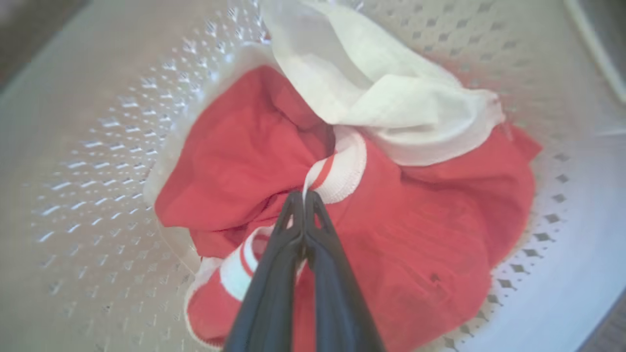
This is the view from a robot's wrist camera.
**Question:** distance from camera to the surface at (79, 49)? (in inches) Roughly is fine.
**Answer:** 8 inches, roughly.

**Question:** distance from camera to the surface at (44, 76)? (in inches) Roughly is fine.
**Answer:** 8 inches, roughly.

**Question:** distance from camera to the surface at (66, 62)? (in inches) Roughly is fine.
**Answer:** 8 inches, roughly.

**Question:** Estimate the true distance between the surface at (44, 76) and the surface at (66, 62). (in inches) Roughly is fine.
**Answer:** That's roughly 1 inch.

